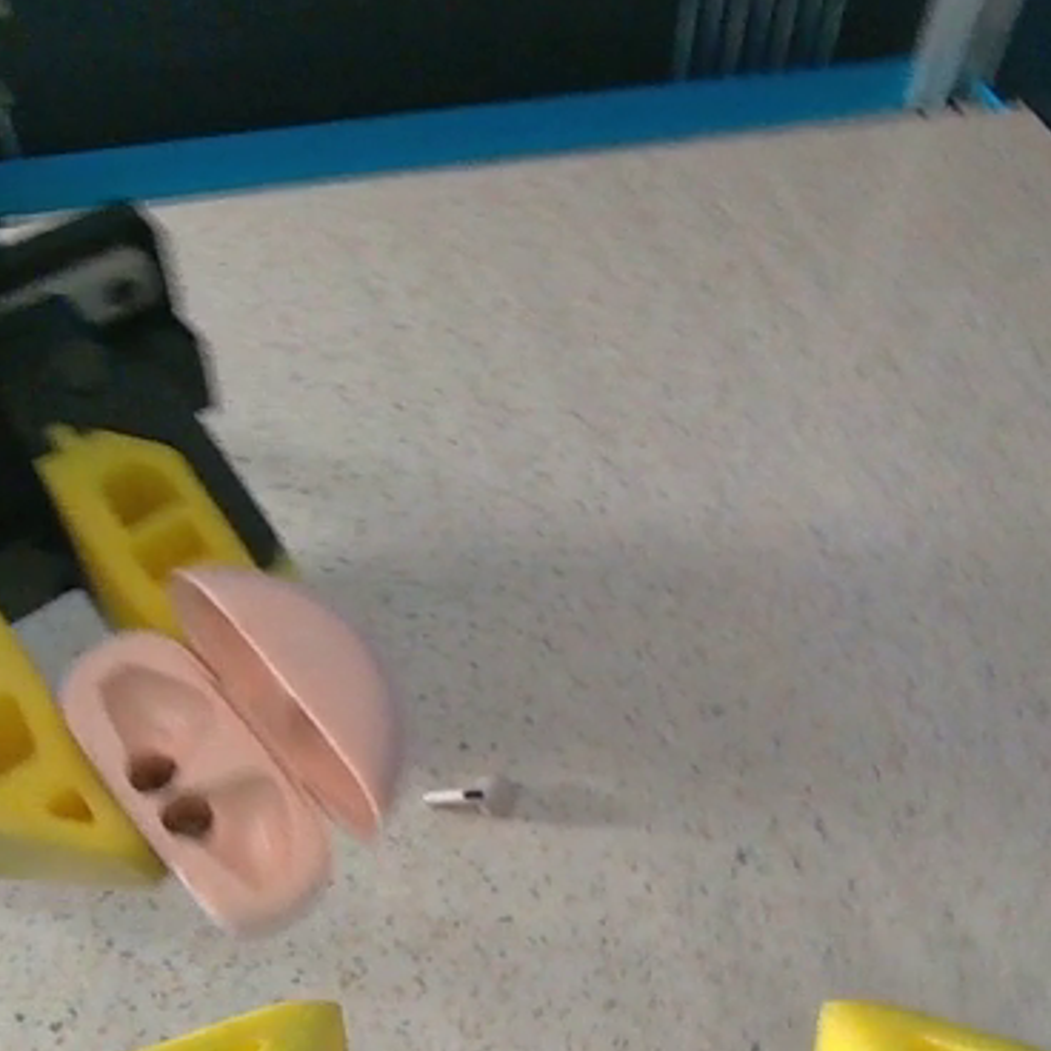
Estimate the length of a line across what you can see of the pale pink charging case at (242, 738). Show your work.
Physical span ~ 4.1 cm
Edge pixels: (141, 828), (358, 638)
Span in pixels = sqrt((358 - 141)**2 + (828 - 638)**2) = 288 px
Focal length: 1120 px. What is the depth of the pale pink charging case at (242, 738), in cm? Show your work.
Distance = focal length * physical span / span in pixels = 1120 * 4.1 / 288 = 15.9 cm
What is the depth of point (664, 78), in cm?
76.5
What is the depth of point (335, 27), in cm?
66.5
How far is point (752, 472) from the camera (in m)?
0.54
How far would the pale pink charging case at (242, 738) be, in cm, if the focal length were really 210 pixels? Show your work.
Distance = focal length * physical span / span in pixels = 210 * 4.1 / 288 = 3.0 cm
